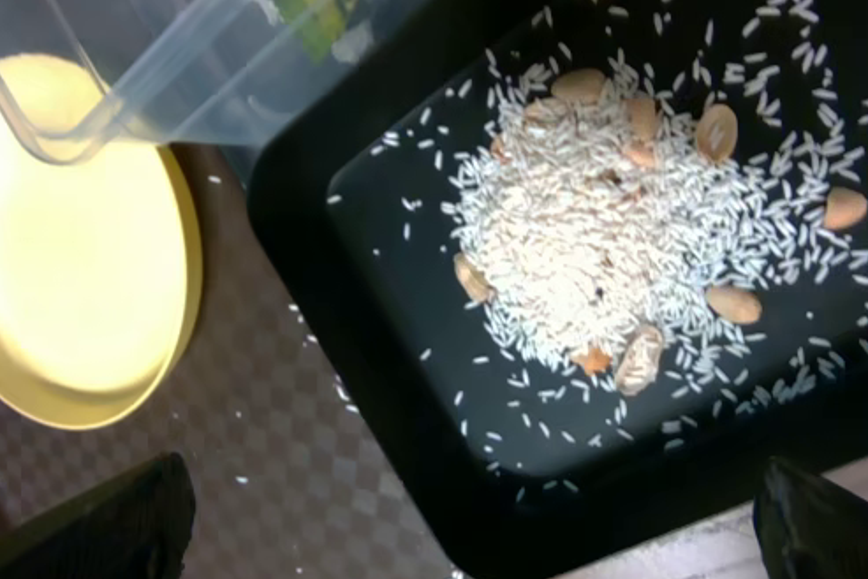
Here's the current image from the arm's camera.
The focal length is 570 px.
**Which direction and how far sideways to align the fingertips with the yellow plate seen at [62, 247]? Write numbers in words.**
left by twenty-two centimetres

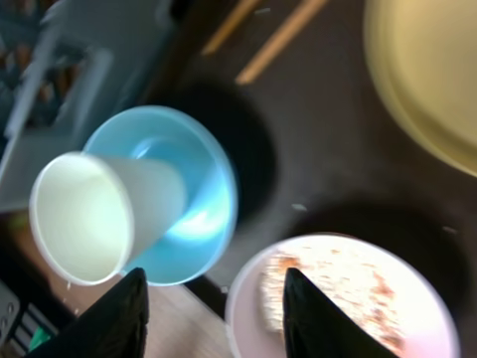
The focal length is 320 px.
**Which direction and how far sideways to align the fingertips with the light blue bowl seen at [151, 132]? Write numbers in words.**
left by four centimetres

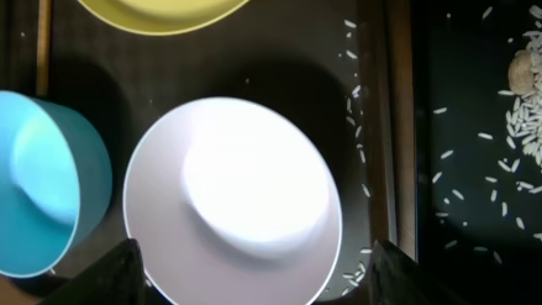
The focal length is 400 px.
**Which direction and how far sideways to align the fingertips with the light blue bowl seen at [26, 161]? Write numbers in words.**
left by seventeen centimetres

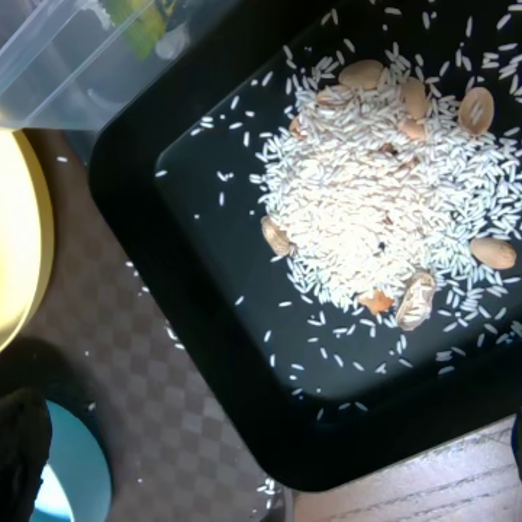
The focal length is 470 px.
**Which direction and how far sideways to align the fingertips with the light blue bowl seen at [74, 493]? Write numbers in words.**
left by eleven centimetres

